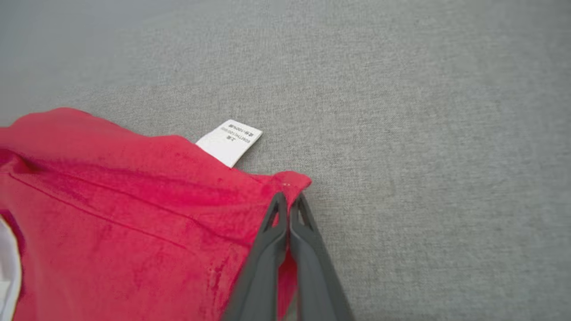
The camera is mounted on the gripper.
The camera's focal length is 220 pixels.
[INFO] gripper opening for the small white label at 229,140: 3 centimetres
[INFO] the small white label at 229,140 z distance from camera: 13 centimetres
